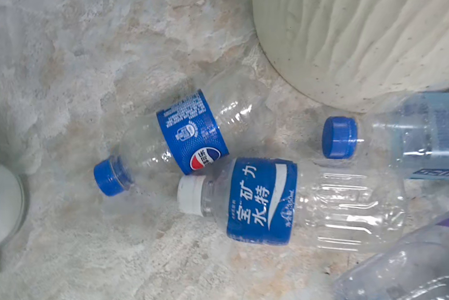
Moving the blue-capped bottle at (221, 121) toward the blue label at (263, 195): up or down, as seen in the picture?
Down.
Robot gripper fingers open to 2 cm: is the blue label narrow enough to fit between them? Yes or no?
No.
